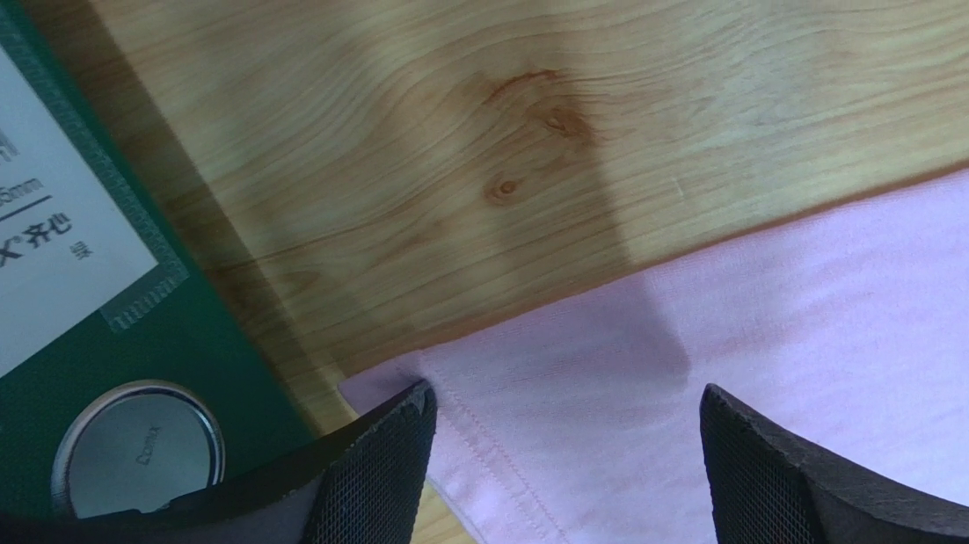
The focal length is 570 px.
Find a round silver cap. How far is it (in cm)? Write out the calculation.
Pixel: (139, 455)
Edges: (57, 454), (220, 440)
Size in pixels = sqrt((220 - 57)**2 + (454 - 440)**2) = 164 px
Physical size ~ 2.7 cm
Depth = focal length * physical size / size in pixels = 570 * 2.7 / 164 = 9.4 cm
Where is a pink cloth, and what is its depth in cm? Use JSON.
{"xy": [905, 319], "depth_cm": 15.6}
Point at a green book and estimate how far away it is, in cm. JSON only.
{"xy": [115, 322], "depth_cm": 9.1}
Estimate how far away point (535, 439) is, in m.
0.167
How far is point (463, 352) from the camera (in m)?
0.146
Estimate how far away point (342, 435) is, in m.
0.103
